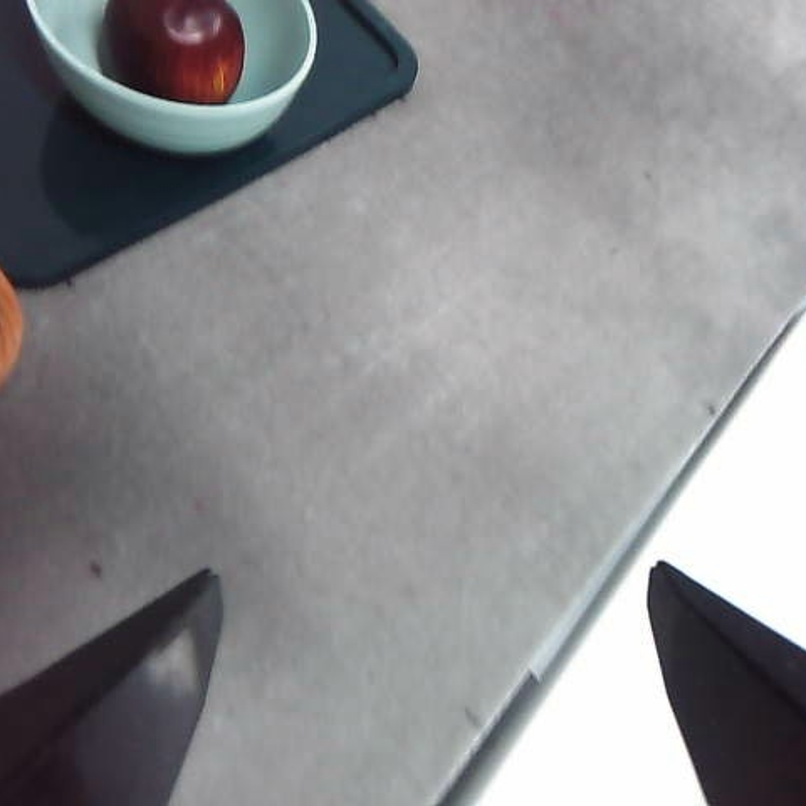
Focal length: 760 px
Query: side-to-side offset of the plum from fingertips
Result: 4.5 in to the left
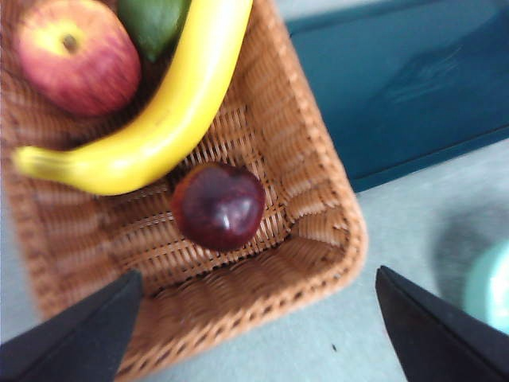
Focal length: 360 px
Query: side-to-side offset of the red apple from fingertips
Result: 4.3 in to the left
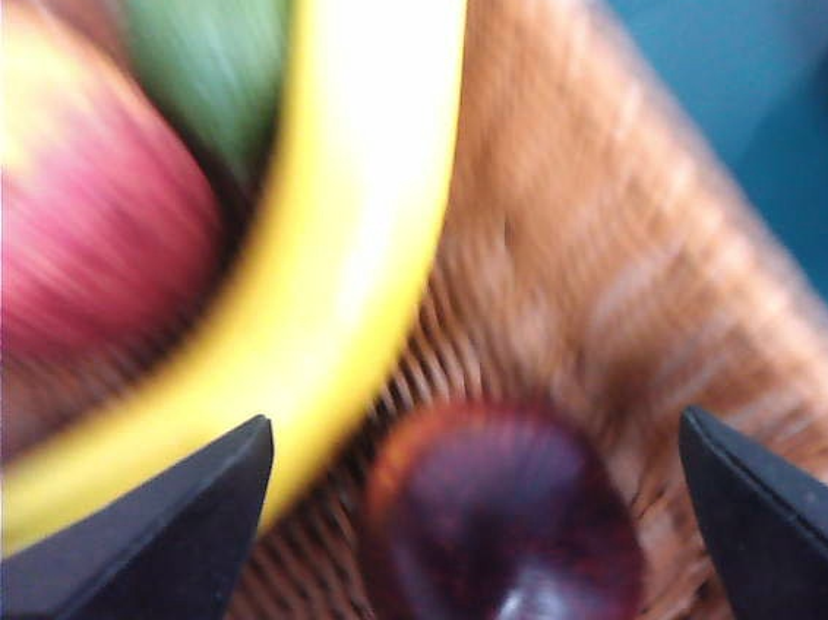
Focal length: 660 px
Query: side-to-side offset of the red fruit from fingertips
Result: 3.3 in to the left
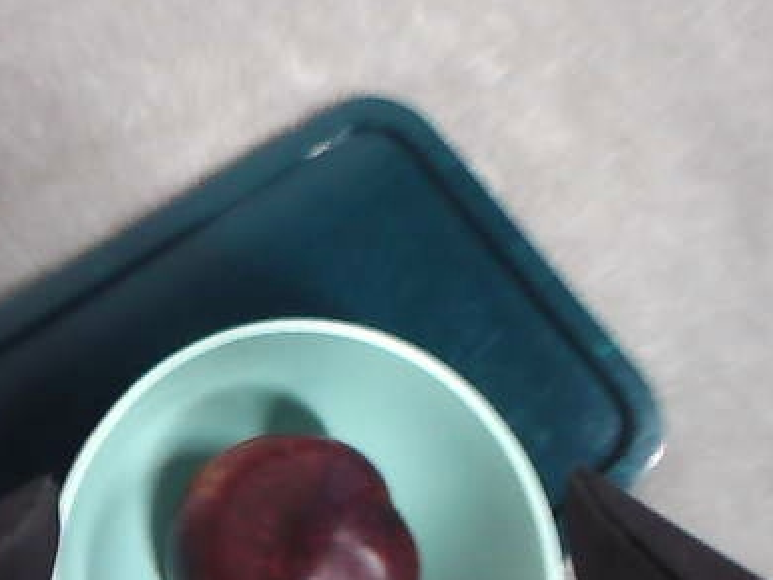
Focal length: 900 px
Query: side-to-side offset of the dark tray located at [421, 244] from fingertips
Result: 1.4 in to the right
